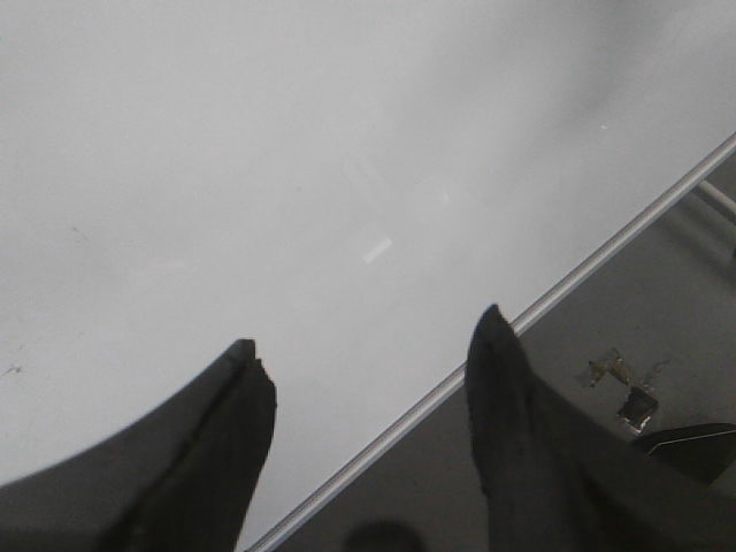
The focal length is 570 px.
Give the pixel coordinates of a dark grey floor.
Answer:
(446, 469)

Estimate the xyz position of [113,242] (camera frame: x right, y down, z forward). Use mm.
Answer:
(-131, -5, 292)

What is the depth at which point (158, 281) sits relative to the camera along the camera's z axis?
0.310m

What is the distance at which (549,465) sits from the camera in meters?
0.073

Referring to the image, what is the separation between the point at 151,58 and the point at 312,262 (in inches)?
5.61

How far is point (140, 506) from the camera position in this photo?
0.057m

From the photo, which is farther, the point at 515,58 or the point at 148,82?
the point at 515,58

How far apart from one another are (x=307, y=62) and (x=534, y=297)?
8.98 inches

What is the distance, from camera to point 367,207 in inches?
13.72

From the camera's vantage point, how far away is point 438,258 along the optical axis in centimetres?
37.5

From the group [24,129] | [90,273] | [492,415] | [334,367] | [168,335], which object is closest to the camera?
[492,415]

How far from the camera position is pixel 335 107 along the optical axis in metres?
0.317

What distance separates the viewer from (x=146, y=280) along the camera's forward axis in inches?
12.09

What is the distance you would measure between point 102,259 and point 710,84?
41.7 cm

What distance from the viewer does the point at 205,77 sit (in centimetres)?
28.2

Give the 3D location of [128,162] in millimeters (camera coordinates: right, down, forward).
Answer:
(-119, -44, 281)

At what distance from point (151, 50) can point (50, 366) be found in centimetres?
17.0

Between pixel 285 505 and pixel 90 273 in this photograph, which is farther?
pixel 285 505
